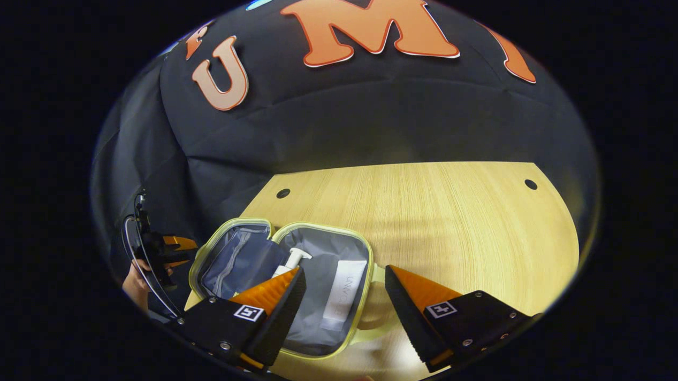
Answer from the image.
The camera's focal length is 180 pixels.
Given the surface at x=439, y=82 and the surface at x=389, y=166, the farther one from the lens is the surface at x=389, y=166.
Of the surface at x=449, y=292 and the surface at x=253, y=180, the lower depth value goes to the surface at x=449, y=292.
By my estimate, the surface at x=217, y=136 is 48.9cm from the camera.
Of the surface at x=206, y=179 and the surface at x=431, y=161, the more distant from the viewpoint is the surface at x=206, y=179.
